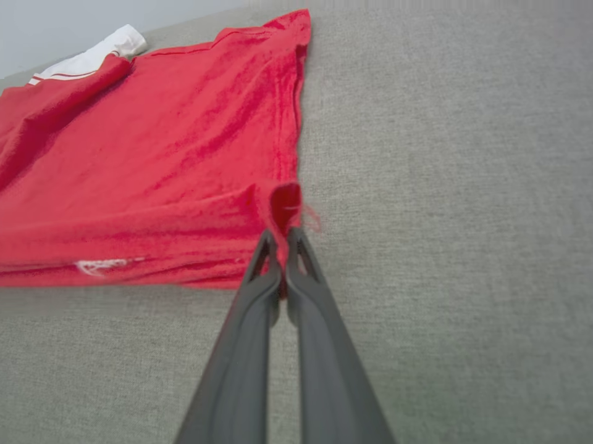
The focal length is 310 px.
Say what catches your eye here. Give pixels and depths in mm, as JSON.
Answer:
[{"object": "garment", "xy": [133, 155], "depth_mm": 231}]

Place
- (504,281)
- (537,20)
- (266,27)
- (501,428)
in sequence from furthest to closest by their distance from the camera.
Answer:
(266,27)
(537,20)
(504,281)
(501,428)

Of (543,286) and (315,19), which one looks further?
(315,19)

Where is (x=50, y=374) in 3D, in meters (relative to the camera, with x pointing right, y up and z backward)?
(-0.149, -0.093, -0.171)

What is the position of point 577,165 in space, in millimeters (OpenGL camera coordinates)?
(151, 30, -165)

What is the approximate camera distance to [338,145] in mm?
198

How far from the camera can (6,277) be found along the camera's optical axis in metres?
0.20

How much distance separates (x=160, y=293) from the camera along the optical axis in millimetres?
177

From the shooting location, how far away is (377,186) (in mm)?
179

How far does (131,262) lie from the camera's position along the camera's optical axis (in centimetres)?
18.1

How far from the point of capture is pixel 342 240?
169 mm

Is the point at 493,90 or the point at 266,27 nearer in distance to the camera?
the point at 493,90

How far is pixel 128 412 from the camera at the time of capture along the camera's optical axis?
0.15 meters

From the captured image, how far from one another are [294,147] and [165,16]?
1.861ft

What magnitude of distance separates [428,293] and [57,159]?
30.8 centimetres

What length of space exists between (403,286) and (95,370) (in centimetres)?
17.8

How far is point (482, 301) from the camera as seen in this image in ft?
0.48

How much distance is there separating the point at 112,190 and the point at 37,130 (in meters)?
0.13
